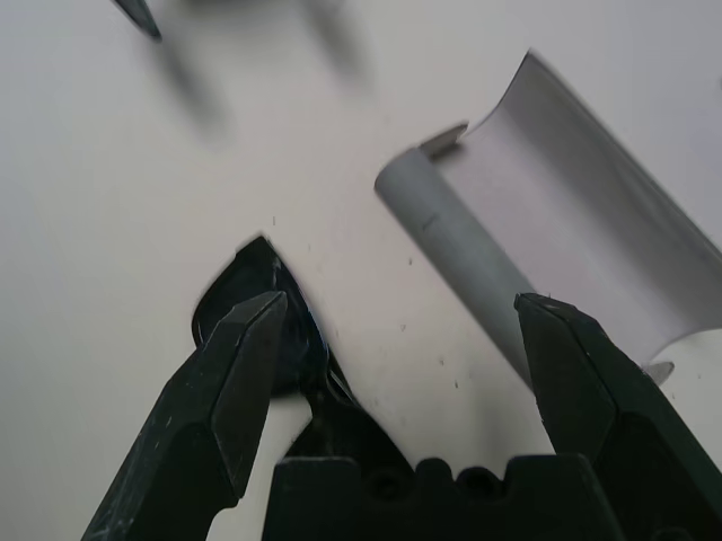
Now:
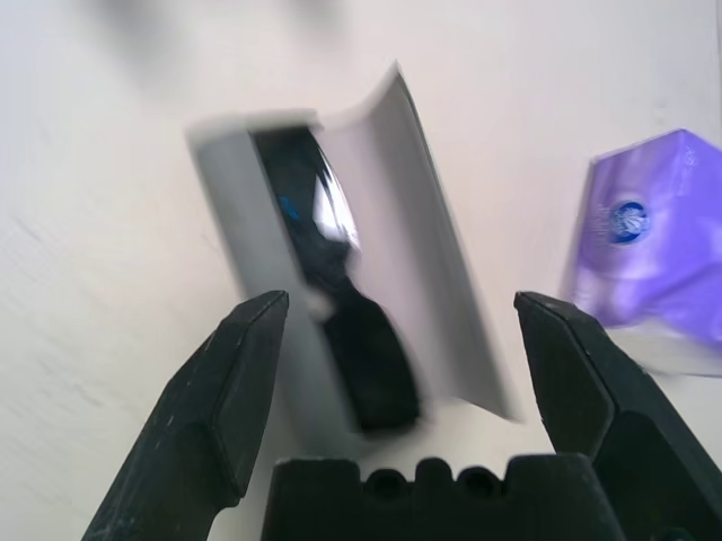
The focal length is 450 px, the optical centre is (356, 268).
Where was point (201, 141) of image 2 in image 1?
[370, 186]
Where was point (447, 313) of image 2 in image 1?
[640, 259]
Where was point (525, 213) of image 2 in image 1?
[670, 146]
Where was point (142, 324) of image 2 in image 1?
[381, 349]
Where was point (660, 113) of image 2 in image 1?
out of view
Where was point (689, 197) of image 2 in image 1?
out of view
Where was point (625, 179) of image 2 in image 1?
out of view
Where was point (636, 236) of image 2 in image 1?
out of view
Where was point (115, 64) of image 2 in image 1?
[290, 153]
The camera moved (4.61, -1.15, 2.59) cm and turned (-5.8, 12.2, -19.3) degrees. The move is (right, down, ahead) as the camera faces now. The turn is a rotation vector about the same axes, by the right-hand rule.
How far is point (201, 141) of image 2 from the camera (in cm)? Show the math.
In image 1: (370, 186)
Lens distortion: small
Without the rotation = (370, 186) rotated by (5.8, -12.2, 19.3) degrees = (310, 131)
Parallax in x = 310 − 201 = 109 px
Pixels from centre = 310 − 356 = -46 px
Depth = (focal length × move right − pixels from centre × move ahead) / parallax = (450 × 4.61 − (-46) × 2.59) / 109 = (2074.5 − (-119.14)) / 109 = 2193.64 / 109 = 20.1 cm
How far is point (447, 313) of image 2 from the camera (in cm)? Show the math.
In image 1: (640, 259)
Lens distortion: small
Without the rotation = (640, 259) rotated by (5.8, -12.2, 19.3) degrees = (517, 287)
Parallax in x = 517 − 447 = 70 px
Pixels from centre = 517 − 356 = 161 px
Depth = (focal length × move right − pixels from centre × move ahead) / parallax = (450 × 4.61 − 161 × 2.59) / 70 = (2074.5 − 416.99) / 70 = 1657.51 / 70 = 23.7 cm
